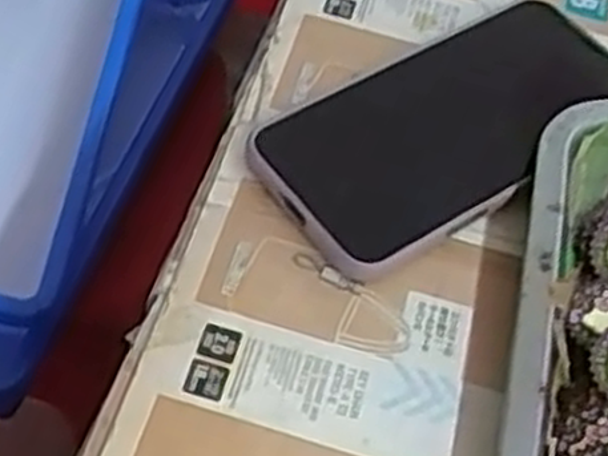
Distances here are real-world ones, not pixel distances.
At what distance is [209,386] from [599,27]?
25.1cm

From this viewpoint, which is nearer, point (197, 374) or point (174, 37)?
point (197, 374)

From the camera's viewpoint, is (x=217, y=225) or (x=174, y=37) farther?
(x=174, y=37)

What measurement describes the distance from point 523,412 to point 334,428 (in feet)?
0.196

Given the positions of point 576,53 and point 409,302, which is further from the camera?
point 576,53

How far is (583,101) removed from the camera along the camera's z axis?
0.408m

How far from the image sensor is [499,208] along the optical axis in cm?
39.1

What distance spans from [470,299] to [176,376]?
0.109m

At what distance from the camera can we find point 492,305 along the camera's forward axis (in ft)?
1.225

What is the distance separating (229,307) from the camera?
356 millimetres

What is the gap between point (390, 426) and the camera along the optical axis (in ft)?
1.107

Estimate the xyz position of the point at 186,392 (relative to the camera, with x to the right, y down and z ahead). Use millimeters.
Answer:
(-38, 54, 334)

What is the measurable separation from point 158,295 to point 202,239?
1.10 inches

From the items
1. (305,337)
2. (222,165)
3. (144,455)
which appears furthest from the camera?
(222,165)

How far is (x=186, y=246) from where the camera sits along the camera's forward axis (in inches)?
14.58

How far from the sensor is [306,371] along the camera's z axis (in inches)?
13.61

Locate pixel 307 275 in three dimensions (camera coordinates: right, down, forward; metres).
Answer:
(0.001, 0.017, 0.369)

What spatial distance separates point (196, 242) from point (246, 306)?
32 mm

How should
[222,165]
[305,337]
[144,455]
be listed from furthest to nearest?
[222,165] > [305,337] > [144,455]

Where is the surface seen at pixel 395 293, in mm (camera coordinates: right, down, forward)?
(32, 23, 367)

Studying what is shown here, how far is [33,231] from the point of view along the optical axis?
697 millimetres

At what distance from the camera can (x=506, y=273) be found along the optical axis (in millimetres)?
383

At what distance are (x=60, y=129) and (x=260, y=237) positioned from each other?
39.7cm
